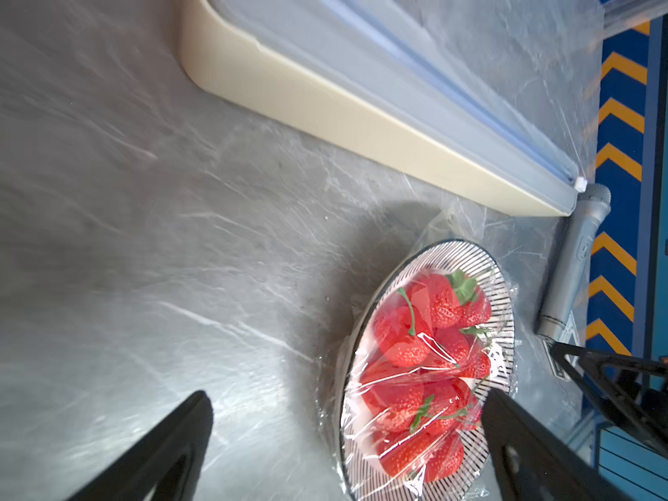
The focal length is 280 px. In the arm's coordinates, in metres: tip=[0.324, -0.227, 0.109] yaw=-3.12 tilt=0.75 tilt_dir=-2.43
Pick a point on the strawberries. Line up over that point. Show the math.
Strawberries: at (438, 299)
Where the gripper would land: (261, 334)
Gap right in the picture ≈ 0.113 m
Gap up in the picture ≈ 0.014 m
Picture right, in the arm's axes = (cos(yaw), sin(yaw)) = (cos(-3.12), sin(-3.12)) = (-1.000, -0.022)
Picture up, in the arm's axes = (-sin(yaw), cos(yaw)) = (0.022, -1.000)
Move = gap right × picture right + gap up × picture up = 0.113 × (-1.000, -0.022) + 0.014 × (0.022, -1.000) = (-0.113, -0.016) m
New position = tip + move = (0.324, -0.227) + (-0.113, -0.016) = (0.211, -0.243) m
Length of the move = √((-0.113)² + (-0.016)²) = 0.114 m
Already lined up (within 0.02 m)? 0.114 ≥ 0.02, so no
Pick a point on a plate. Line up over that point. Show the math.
Plate: at (465, 255)
Where the gripper would land: (261, 334)
Gap right in the picture ≈ 0.146 m
Gap up in the picture ≈ 0.042 m
Picture right, in the arm's axes = (cos(yaw), sin(yaw)) = (cos(-3.12), sin(-3.12)) = (-1.000, -0.022)
Picture up, in the arm's axes = (-sin(yaw), cos(yaw)) = (0.022, -1.000)
Move = gap right × picture right + gap up × picture up = 0.146 × (-1.000, -0.022) + 0.042 × (0.022, -1.000) = (-0.145, -0.045) m
New position = tip + move = (0.324, -0.227) + (-0.145, -0.045) = (0.179, -0.272) m
Length of the move = √((-0.145)² + (-0.045)²) = 0.152 m
Already lined up (within 0.02 m)? 0.152 ≥ 0.02, so no
